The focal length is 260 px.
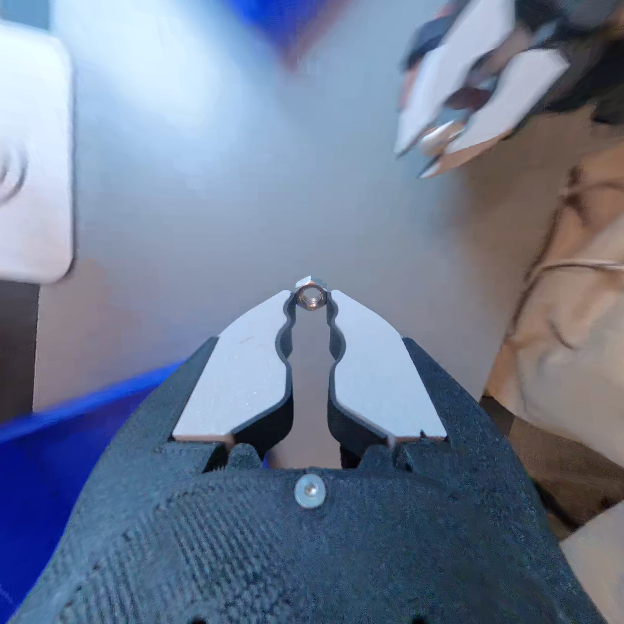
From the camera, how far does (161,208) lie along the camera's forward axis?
11.23 inches

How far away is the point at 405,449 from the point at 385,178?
0.998 ft

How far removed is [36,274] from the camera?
0.934ft

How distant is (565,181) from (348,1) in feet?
1.02

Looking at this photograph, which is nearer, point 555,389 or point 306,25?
point 306,25

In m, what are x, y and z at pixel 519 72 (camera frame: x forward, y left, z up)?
(0.162, -0.128, 0.148)

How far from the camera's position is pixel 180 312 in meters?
0.31

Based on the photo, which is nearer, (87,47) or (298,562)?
(298,562)

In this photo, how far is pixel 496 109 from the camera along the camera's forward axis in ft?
0.55

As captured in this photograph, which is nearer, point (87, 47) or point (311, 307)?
point (311, 307)

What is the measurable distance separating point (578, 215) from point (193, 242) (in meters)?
0.45

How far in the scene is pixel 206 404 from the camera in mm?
71

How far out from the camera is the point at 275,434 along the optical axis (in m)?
0.07

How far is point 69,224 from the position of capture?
0.28m

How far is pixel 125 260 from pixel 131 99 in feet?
0.53

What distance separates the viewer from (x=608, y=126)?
37.9 cm

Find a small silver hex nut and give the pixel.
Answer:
(310, 296)

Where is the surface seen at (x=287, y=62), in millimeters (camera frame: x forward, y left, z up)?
(267, 25, 255)
